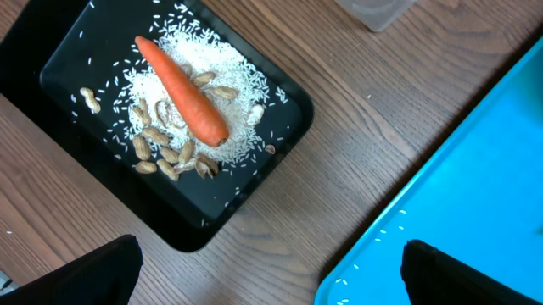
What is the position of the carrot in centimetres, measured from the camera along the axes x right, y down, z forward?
[-5.7, -2.6, 23.7]
